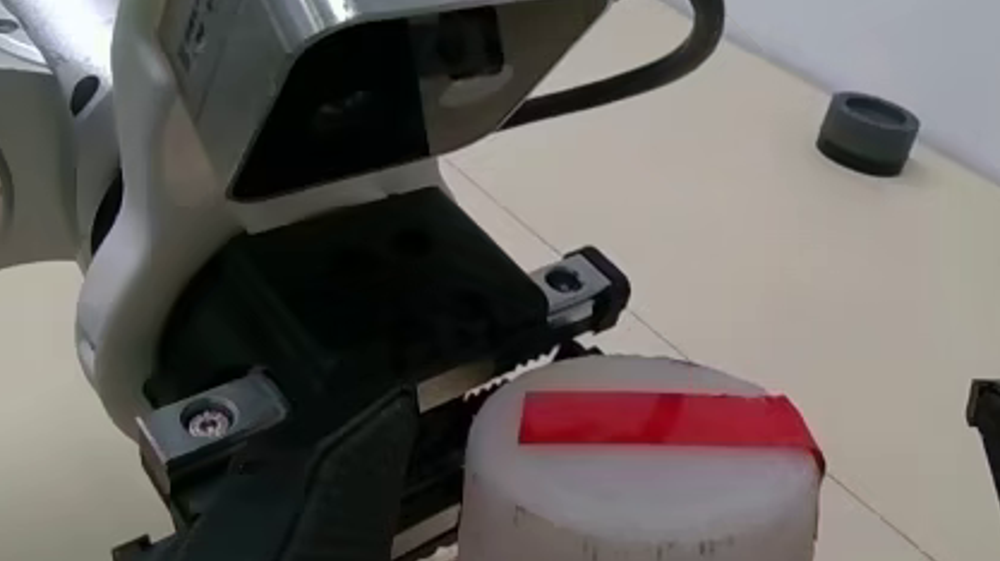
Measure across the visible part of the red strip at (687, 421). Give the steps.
Physical span ≈ 3.4 cm
Edge pixels: (523, 406), (812, 434)
Span in pixels = sqrt((812 - 523)^2 + (434 - 406)^2) = 290 px
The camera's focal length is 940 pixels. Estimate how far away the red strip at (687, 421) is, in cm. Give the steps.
Depth = focal length * physical span / span in pixels = 940 * 3.4 / 290 = 11.0 cm
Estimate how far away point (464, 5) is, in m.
0.09
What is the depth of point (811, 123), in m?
0.67
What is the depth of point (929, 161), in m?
0.66
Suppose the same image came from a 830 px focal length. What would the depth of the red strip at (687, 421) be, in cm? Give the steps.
Depth = focal length * physical span / span in pixels = 830 * 3.4 / 290 = 9.7 cm
